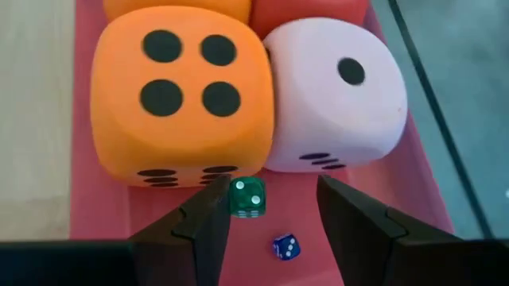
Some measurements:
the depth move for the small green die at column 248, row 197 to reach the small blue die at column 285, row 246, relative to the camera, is farther
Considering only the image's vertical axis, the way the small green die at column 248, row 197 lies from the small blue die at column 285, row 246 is up.
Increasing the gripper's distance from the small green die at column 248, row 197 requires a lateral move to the right.
